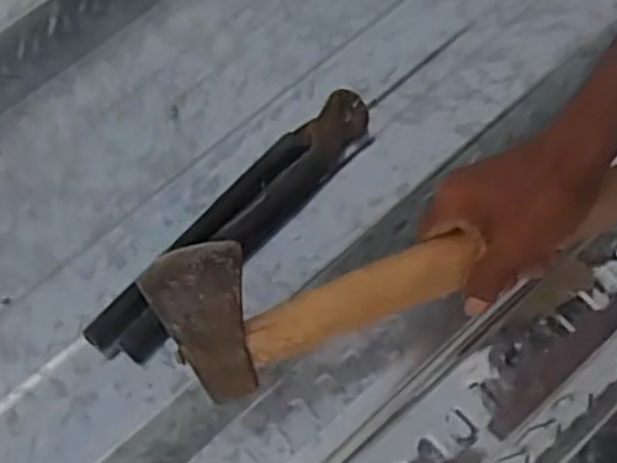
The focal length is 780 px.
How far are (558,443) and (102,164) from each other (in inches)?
16.20

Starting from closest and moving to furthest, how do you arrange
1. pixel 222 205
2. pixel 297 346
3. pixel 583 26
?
pixel 297 346 < pixel 222 205 < pixel 583 26

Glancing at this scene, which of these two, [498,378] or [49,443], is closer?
[49,443]

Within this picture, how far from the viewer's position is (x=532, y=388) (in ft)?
1.86

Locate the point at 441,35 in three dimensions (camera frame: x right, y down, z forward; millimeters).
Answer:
(106, -156, 624)

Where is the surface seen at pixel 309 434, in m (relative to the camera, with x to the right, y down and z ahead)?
(0.001, 0.146, 0.567)

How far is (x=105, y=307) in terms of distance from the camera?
1.802ft

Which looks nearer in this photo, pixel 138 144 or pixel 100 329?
pixel 100 329

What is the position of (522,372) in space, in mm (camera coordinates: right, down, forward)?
(157, 103, 574)

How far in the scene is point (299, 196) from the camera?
573 millimetres

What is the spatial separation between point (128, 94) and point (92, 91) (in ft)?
0.10

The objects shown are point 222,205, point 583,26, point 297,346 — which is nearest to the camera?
point 297,346

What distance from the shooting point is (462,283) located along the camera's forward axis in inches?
19.26

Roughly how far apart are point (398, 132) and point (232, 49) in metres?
0.19

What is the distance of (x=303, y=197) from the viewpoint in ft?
1.88

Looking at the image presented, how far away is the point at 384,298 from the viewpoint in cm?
48.7

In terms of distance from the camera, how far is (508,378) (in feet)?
1.88

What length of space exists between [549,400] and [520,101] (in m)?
0.22

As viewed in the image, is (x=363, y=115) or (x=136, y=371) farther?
(x=363, y=115)

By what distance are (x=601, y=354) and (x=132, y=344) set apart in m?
0.34

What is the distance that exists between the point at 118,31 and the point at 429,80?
0.919 ft

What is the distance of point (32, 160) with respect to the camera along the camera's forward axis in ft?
2.15

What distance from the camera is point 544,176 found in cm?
45.2
